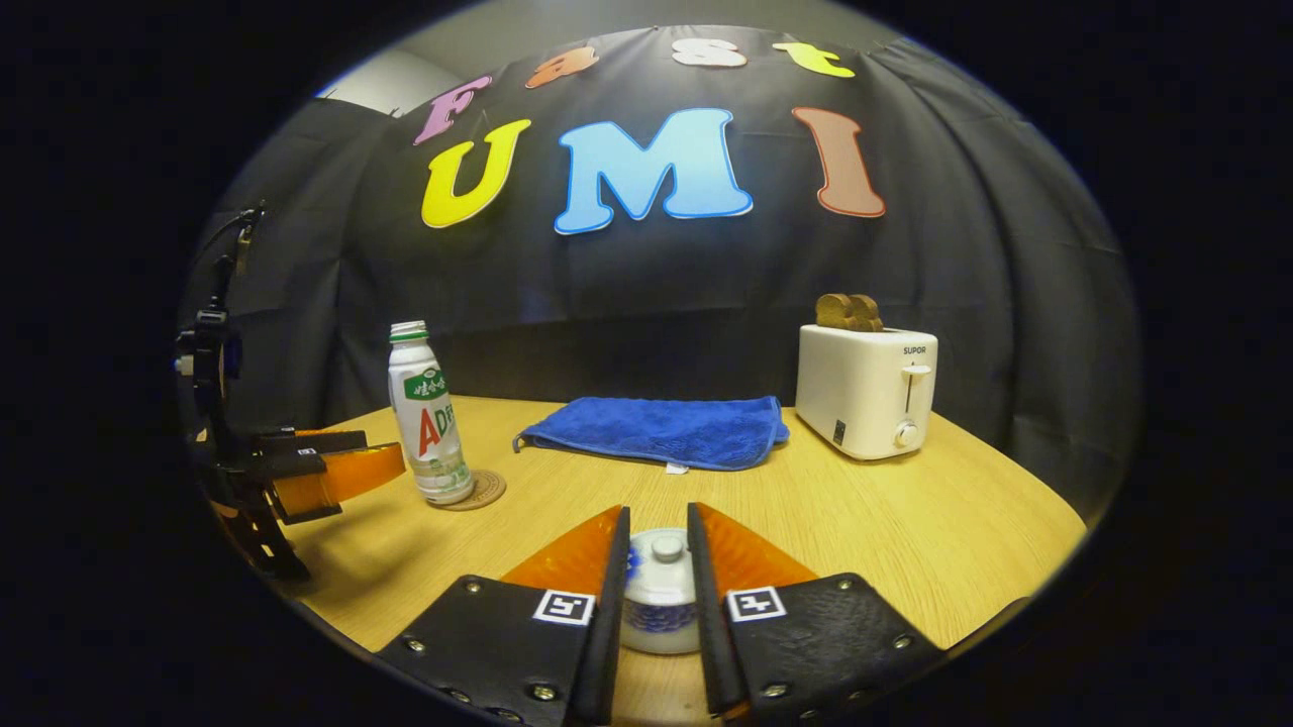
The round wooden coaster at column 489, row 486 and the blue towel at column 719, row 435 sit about 269 mm from each other.
